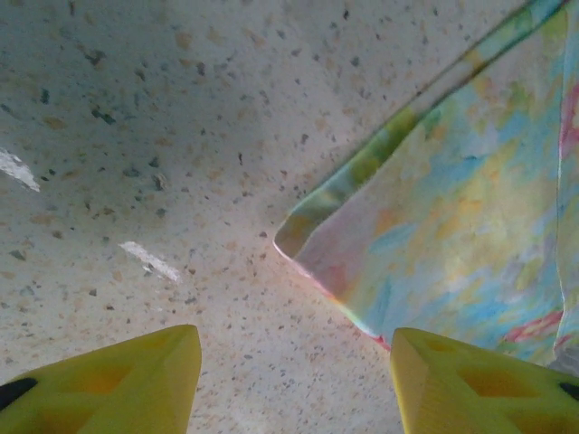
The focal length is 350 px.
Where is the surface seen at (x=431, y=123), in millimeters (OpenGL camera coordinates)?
(51, 33, -126)

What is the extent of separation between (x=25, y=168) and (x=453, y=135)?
0.448 ft

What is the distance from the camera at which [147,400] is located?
0.210 ft

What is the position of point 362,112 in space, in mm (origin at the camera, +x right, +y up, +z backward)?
(23, 33, -112)

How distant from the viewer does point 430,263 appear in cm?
17.1

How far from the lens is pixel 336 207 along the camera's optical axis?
12.9 centimetres

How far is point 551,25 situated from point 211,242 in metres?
0.141

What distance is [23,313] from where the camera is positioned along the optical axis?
0.330 ft

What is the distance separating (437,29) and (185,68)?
0.252 feet

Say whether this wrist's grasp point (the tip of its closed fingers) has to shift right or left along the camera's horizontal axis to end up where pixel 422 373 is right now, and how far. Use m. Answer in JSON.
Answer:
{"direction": "right", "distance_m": 0.027}

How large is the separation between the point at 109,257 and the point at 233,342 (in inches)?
2.58

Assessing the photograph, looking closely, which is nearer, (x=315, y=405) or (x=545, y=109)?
(x=545, y=109)

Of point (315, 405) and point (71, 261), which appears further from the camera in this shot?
point (315, 405)

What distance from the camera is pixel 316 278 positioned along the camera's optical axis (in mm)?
140

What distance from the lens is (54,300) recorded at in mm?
102

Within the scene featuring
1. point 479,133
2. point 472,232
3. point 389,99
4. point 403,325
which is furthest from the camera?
point 403,325

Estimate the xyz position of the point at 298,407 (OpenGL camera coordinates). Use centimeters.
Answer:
(0.5, -10.8, -19.8)

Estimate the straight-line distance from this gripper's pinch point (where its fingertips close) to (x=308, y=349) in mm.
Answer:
84

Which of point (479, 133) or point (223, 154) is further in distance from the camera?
point (479, 133)

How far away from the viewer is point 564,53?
135 mm

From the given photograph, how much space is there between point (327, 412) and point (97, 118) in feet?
0.691

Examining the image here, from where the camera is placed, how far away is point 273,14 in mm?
86

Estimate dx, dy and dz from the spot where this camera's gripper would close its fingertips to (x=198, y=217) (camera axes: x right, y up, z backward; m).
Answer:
(-0.029, 0.034, -0.015)

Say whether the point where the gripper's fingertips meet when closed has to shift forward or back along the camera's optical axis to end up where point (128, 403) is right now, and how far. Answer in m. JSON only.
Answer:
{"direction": "back", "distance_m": 0.036}

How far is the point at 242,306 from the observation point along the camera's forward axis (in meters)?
0.136

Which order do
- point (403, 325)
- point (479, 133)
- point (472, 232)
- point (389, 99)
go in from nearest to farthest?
point (389, 99)
point (479, 133)
point (472, 232)
point (403, 325)

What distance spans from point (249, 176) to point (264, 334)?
0.249 ft
